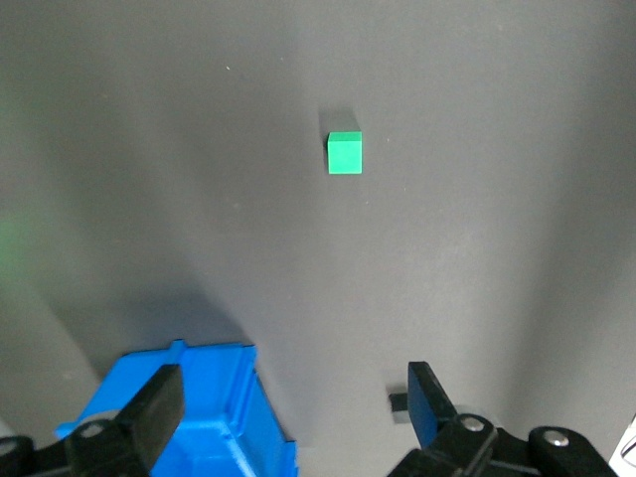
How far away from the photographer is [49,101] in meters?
0.429

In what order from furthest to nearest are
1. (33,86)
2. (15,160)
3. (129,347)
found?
(129,347) → (15,160) → (33,86)

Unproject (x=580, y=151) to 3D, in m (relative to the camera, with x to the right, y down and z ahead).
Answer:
(0.282, -0.099, 0.414)

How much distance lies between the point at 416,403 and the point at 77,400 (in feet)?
2.683

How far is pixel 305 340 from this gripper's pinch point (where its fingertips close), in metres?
0.441

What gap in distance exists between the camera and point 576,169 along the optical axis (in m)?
0.424

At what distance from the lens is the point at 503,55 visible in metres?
0.372

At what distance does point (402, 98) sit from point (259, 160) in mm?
172

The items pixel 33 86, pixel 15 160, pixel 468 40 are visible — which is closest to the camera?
pixel 468 40

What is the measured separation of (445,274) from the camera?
512mm

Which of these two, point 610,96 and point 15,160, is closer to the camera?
point 610,96

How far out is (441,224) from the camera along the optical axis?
0.473 m

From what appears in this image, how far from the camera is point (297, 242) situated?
0.504m

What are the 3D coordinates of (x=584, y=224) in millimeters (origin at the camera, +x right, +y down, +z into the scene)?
(317, -22, 458)

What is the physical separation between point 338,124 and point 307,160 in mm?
54

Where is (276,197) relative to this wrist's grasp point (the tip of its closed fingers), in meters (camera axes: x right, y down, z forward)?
(-0.044, -0.118, 0.307)

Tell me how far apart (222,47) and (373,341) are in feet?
1.442

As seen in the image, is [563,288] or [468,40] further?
[563,288]

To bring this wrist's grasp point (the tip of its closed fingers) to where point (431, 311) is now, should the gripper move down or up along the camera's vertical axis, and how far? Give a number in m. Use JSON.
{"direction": "down", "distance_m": 0.036}

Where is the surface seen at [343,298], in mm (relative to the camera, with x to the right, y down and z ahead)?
(31, 79, 547)

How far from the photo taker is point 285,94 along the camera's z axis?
1.336ft

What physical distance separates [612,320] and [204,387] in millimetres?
581

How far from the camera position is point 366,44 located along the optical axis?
14.82 inches

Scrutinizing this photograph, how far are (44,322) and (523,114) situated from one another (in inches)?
29.37

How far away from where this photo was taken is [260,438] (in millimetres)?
594

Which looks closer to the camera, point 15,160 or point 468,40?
point 468,40

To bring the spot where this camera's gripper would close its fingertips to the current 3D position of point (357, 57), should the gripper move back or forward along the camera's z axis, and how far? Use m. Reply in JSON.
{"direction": "forward", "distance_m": 0.219}
